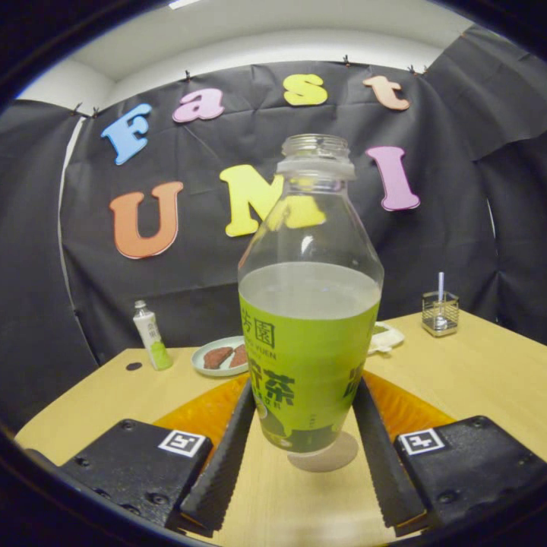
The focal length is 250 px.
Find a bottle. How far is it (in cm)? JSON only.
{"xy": [311, 270], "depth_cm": 8.4}
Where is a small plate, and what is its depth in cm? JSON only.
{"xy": [229, 343], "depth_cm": 62.7}
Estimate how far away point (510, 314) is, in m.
0.764
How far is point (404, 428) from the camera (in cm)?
7.8
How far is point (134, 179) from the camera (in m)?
0.660
